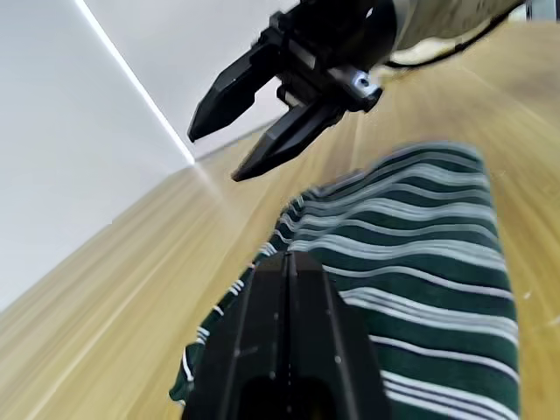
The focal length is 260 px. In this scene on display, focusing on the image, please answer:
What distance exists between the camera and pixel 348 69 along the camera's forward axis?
0.593 feet

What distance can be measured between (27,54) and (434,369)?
93.2cm

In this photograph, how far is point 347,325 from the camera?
63 millimetres

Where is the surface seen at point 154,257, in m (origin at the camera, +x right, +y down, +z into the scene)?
(-0.182, 0.041, 0.373)

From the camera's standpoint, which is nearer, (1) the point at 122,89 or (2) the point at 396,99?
(2) the point at 396,99

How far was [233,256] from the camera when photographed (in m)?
0.272

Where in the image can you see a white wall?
[78, 131]

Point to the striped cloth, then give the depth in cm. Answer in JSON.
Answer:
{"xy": [411, 262], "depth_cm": 14.8}

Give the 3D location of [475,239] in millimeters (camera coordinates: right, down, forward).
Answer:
(101, 6, 140)

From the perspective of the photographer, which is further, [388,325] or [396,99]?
[396,99]

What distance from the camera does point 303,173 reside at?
0.359 m

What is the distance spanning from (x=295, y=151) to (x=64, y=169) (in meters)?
0.686

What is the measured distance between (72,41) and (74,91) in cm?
14.5

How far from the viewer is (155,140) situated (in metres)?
0.839

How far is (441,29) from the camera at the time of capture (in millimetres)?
216

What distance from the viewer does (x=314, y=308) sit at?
2.61 inches

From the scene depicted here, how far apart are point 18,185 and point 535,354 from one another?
31.37 inches

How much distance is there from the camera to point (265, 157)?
0.566 feet

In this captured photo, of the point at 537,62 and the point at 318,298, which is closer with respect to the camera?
the point at 318,298
